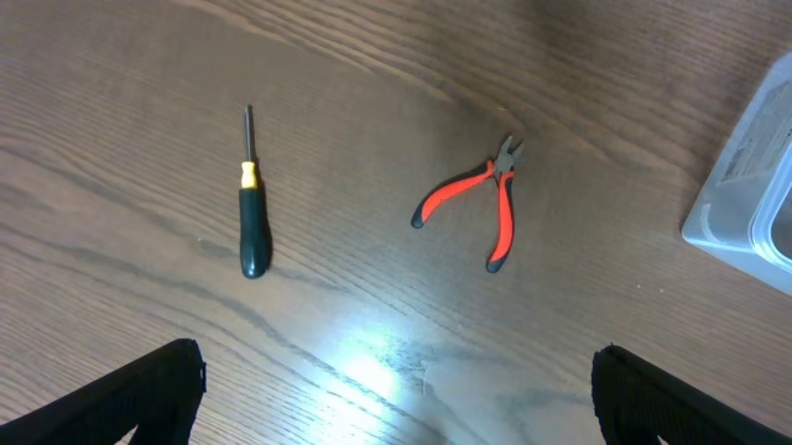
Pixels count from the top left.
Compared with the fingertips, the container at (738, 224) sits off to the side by 8.3 inches to the right.
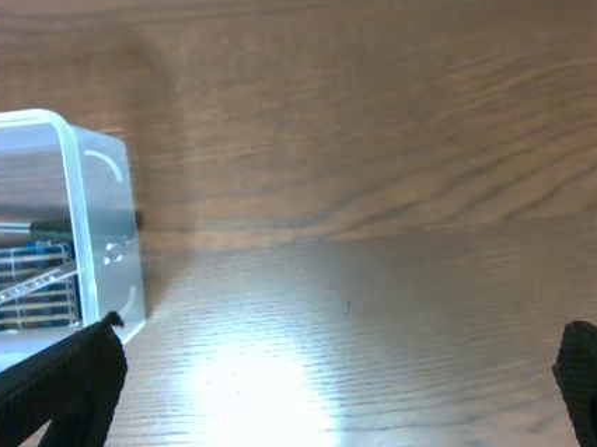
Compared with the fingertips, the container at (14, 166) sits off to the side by 10.9 inches to the left.
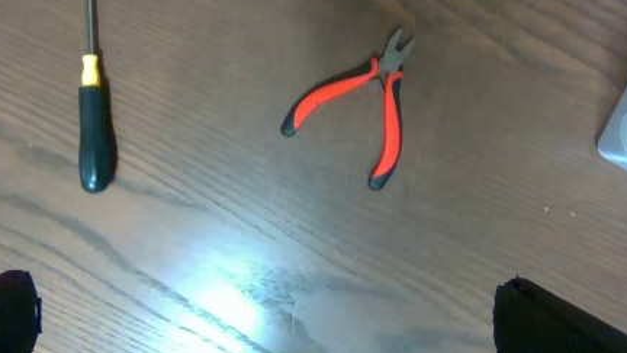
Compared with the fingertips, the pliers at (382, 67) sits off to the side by 3.2 inches to the right.
